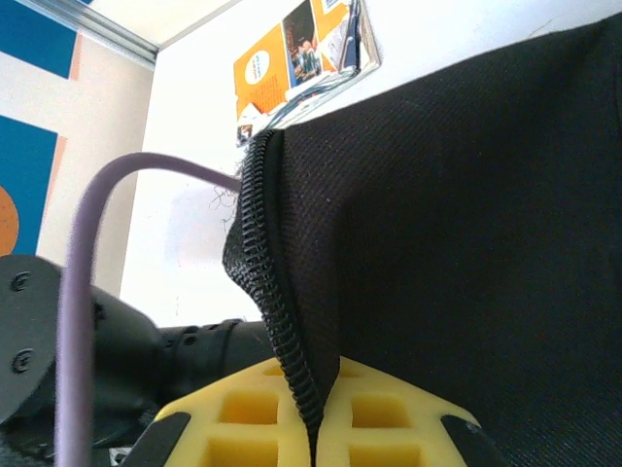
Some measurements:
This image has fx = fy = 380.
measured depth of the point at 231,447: 5.8 cm.
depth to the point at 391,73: 40.6 cm.
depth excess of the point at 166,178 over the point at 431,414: 61.0 cm.
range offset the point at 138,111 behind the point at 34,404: 72.3 cm.
